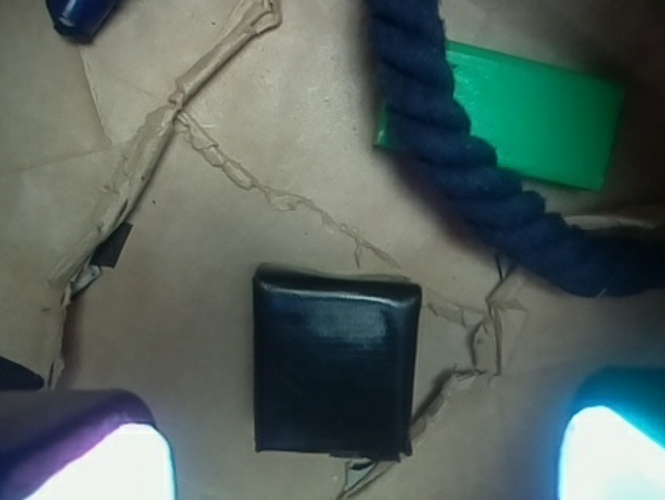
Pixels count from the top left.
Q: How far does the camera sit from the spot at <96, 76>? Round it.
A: 13 centimetres, roughly.
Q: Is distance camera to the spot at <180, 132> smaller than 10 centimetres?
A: no
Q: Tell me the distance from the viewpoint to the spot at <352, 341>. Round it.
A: Roughly 13 centimetres.
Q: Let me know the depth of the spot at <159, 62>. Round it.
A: I'd estimate 13 centimetres.
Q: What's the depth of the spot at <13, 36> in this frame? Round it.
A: Around 13 centimetres.
